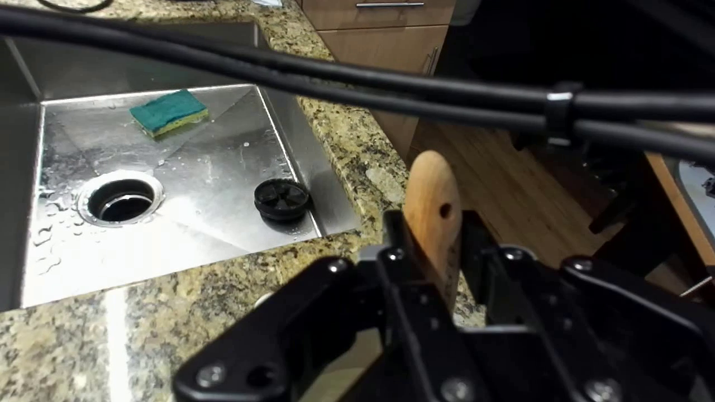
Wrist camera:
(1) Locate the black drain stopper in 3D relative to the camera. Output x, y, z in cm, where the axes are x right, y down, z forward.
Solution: (-12.3, -0.7, 64.3)
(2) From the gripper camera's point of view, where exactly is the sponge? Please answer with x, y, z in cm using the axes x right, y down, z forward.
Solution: (-33.7, -16.8, 74.5)
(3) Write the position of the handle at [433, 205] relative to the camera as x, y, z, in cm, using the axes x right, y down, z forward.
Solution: (2.7, 0.1, 15.3)
